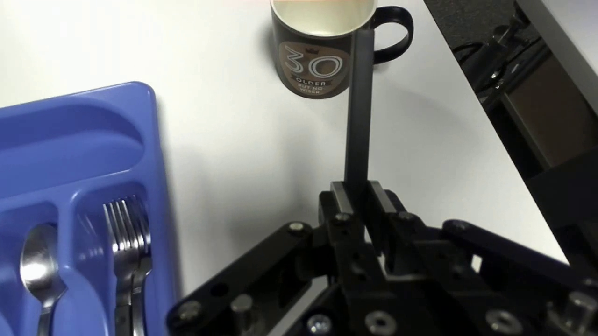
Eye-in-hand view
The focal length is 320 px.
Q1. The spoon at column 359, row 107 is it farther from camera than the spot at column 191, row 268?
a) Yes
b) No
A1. b) No

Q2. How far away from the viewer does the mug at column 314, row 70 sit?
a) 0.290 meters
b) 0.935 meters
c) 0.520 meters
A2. a) 0.290 meters

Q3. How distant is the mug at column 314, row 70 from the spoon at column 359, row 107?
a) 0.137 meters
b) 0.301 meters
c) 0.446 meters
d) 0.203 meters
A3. a) 0.137 meters

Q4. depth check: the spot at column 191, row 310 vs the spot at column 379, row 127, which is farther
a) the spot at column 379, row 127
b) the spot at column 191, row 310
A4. a) the spot at column 379, row 127

